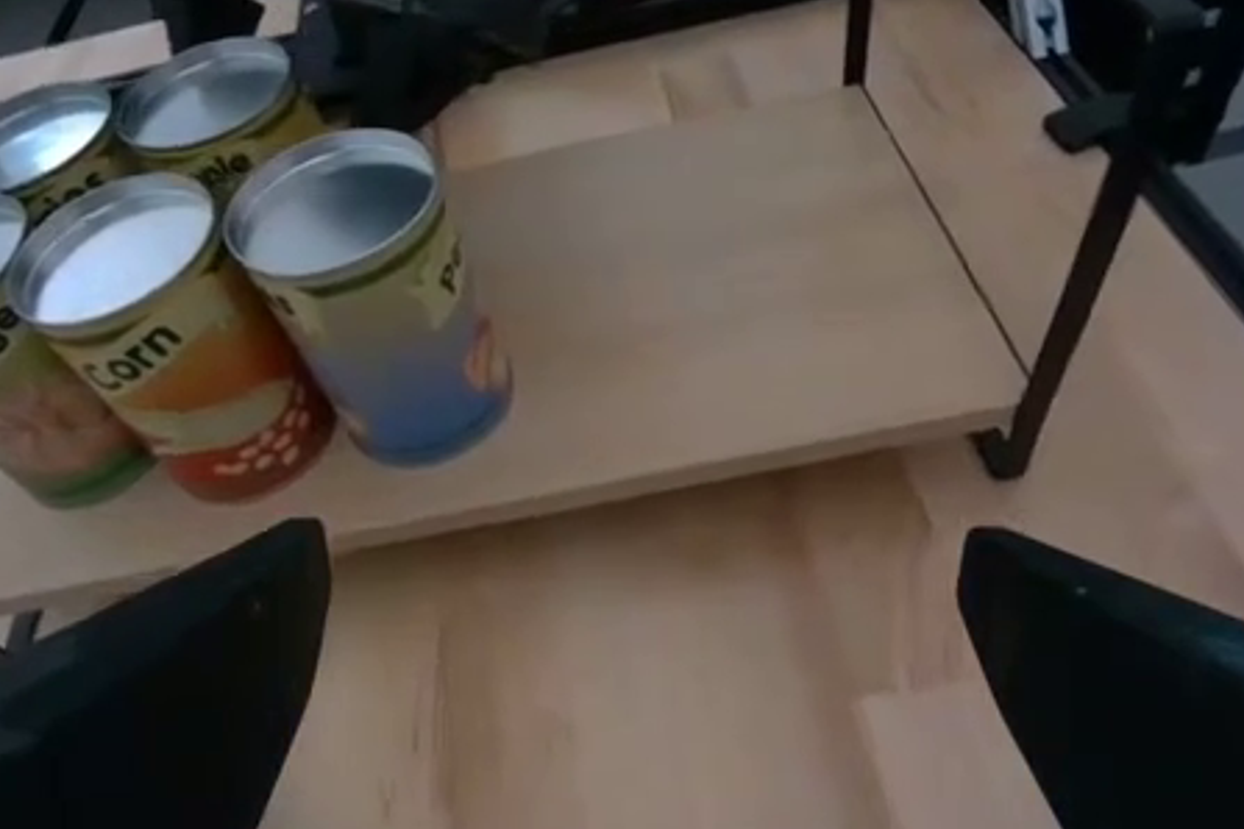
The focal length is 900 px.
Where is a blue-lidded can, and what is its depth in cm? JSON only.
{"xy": [340, 229], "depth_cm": 26.9}
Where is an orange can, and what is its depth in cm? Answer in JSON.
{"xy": [137, 296], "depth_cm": 26.1}
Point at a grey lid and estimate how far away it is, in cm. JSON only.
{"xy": [26, 134], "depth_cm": 33.4}
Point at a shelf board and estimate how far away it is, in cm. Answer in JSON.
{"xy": [750, 329], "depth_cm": 34.1}
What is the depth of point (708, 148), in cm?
41.2
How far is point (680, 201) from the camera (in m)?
0.392
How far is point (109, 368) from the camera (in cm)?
27.4
